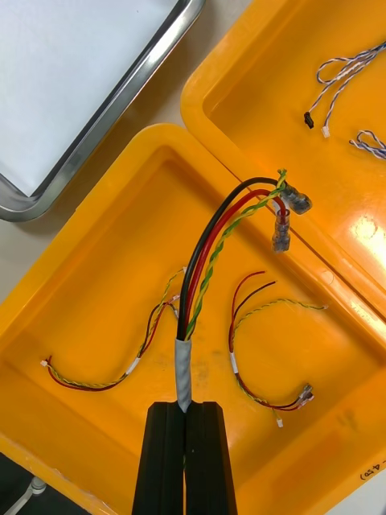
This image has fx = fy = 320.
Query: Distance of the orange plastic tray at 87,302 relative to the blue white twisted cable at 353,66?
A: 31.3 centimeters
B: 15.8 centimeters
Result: A: 31.3 centimeters
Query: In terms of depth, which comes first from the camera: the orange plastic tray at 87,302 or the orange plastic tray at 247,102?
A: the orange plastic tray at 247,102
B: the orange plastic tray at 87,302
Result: A: the orange plastic tray at 247,102
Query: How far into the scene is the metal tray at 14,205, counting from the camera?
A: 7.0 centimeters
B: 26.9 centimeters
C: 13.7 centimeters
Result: B: 26.9 centimeters
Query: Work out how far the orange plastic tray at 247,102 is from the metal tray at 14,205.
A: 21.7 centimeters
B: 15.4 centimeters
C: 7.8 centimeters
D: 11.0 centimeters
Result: A: 21.7 centimeters
